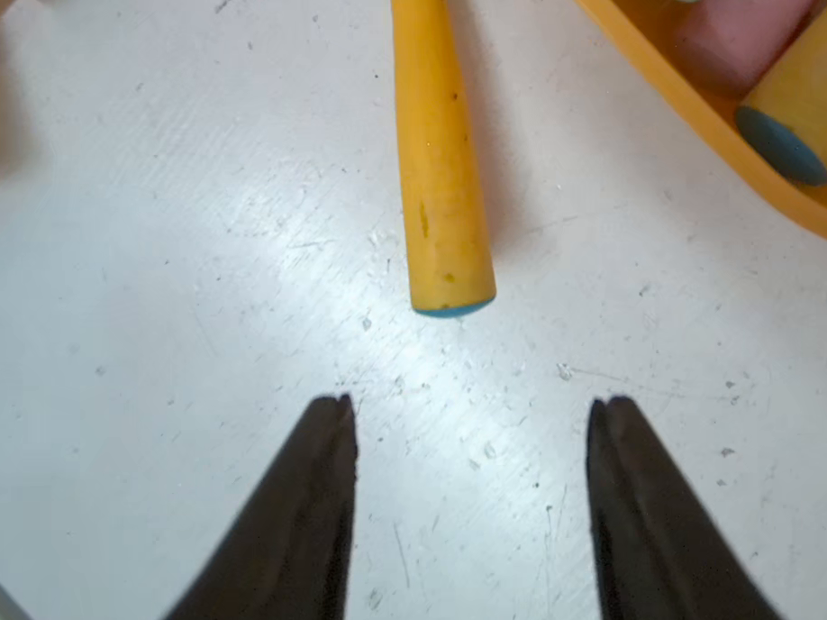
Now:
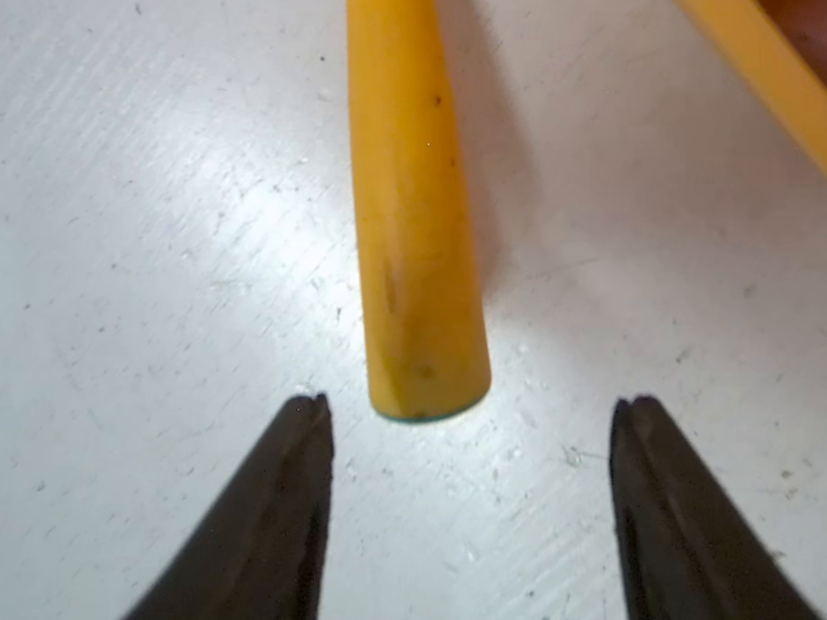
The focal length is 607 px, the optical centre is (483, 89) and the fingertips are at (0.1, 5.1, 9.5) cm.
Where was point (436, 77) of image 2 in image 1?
[453, 81]
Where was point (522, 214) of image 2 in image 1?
[520, 183]
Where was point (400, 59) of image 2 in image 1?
[429, 68]
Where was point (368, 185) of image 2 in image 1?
[408, 151]
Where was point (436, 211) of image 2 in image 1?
[455, 169]
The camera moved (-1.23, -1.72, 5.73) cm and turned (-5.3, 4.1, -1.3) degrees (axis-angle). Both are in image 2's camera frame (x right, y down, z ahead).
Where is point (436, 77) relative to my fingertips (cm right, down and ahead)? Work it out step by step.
Same point in image 1: (453, 81)
Lens distortion: small
Without the rotation = (453, 81) rotated by (5.3, -4.1, 1.3) degrees = (410, 23)
Disparity in y = 23 − 77 = -54 px
Pixels from centre = 23 − 89 = -66 px
Depth = (focal length × move down − pixels from centre × move ahead) ÷ disparity = (607 × (-1.72) − (-66) × 5.73) ÷ (-54) = (-1044.04 − (-378.18)) ÷ (-54) = -665.86 ÷ (-54) = 12.3 cm
Right of the camera = (x − centre x) × depth ÷ focal length = (436 − 483) × 12.3 ÷ 607 = -1.0 cm
Down from the camera = (y − centre y) × depth ÷ focal length = (77 − 89) × 12.3 ÷ 607 = -0.2 cm
Offset = (right, down, depth) − fingertips = (-1.0, -0.2, 12.3) − (0.1, 5.1, 9.5) = (-1.1, -5.3, 2.8) cm
Between the fingers? no
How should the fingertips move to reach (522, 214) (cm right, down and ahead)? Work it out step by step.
Same point in image 1: (520, 183)
Lens distortion: small
Without the rotation = (520, 183) rotated by (5.3, -4.1, 1.3) degrees = (475, 126)
Disparity in y = 126 − 214 = -88 px
Pixels from centre = 126 − 89 = 37 px
Depth = (focal length × move down − pixels from centre × move ahead) ÷ disparity = (607 × (-1.72) − 37 × 5.73) ÷ (-88) = (-1044.04 − 212.01) ÷ (-88) = -1256.05 ÷ (-88) = 14.3 cm
Right of the camera ≈ 0.9 cm
Down from the camera ≈ 2.7 cm
Offset = (right, down, depth) − fingertips = (0.9, 2.7, 14.3) − (0.1, 5.1, 9.5) = (0.8, -2.4, 4.8) cm
Between the fingers? no
